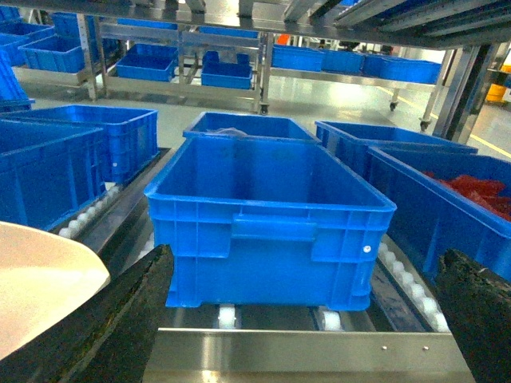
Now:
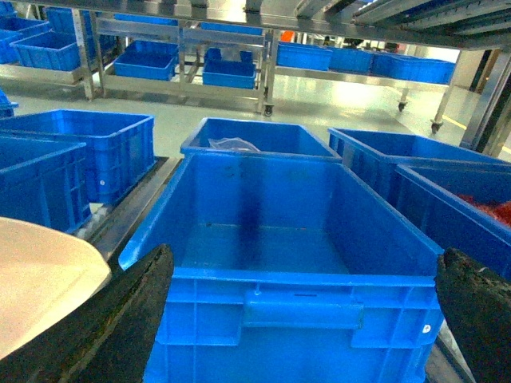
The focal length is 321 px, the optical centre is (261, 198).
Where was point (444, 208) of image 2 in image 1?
[401, 177]
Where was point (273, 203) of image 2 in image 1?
[262, 179]
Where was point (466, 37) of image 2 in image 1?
[435, 38]
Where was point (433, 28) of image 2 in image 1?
[403, 30]
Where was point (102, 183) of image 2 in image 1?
[115, 164]
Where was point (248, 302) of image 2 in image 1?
[234, 219]
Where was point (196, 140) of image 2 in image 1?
[195, 128]
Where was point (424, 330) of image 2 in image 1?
[365, 250]
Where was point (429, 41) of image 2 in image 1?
[403, 42]
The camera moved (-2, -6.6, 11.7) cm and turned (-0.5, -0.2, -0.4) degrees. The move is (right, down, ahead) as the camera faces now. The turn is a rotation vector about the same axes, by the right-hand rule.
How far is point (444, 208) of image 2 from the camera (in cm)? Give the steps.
Match in image 1: (401, 177)
Lens distortion: small
Corrected for the turn = (401, 177) rotated by (0.5, 0.2, 0.4) degrees = (403, 175)
Disparity in x = 403 - 444 = -41 px
Pixels from centre = 403 - 261 = 142 px
Depth = (focal length * move right - pixels from centre * move ahead) / disparity = (321 * (-2) - 142 * 11.7) / (-41) = (-642 - 1661.4) / (-41) = -2303.4 / (-41) = 56.2 cm
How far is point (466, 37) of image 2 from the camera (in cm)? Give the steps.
Match in image 1: (435, 38)
Lens distortion: small
Corrected for the turn = (435, 38) rotated by (0.5, 0.2, 0.4) degrees = (438, 35)
Disparity in x = 438 - 466 = -28 px
Pixels from centre = 438 - 261 = 177 px
Depth = (focal length * move right - pixels from centre * move ahead) / disparity = (321 * (-2) - 177 * 11.7) / (-28) = (-642 - 2070.9) / (-28) = -2712.9 / (-28) = 96.9 cm
